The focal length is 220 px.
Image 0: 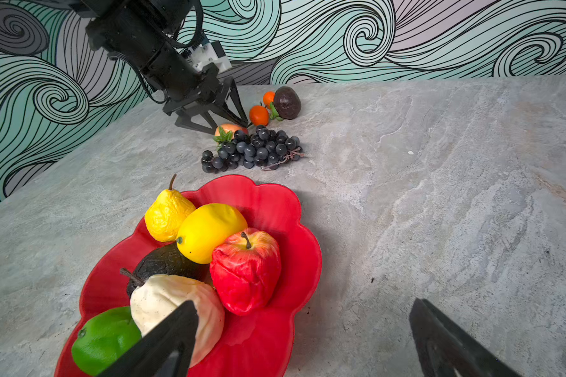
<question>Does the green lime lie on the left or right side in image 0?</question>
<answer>left</answer>
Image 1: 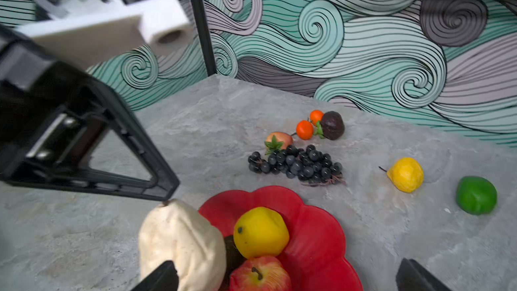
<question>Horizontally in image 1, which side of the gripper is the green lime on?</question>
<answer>right</answer>
